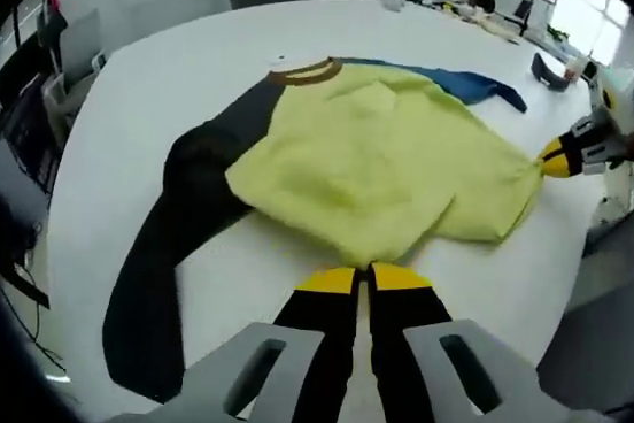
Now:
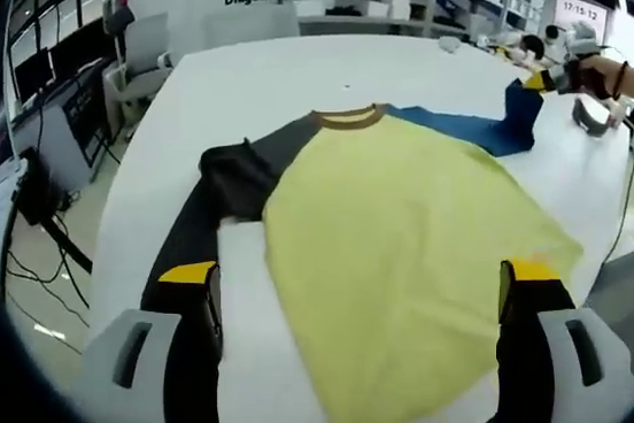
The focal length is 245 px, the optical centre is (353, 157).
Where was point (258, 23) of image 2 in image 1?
[189, 3]
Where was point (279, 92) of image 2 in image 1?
[210, 73]
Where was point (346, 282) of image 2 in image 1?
hidden
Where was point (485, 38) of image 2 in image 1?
out of view
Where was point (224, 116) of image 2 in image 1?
[151, 113]
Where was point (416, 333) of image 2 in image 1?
hidden
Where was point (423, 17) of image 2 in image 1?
out of view
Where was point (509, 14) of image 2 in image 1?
out of view
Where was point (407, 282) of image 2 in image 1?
hidden
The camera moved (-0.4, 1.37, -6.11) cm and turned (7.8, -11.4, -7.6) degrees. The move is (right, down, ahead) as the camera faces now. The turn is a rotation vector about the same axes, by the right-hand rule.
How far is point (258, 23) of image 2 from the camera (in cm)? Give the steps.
Same point in image 1: (189, 3)
Lens distortion: too large to triangulate
Depth: about 93.5 cm
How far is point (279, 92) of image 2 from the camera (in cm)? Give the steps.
Same point in image 1: (210, 73)
Lens distortion: too large to triangulate
Depth: about 49.1 cm
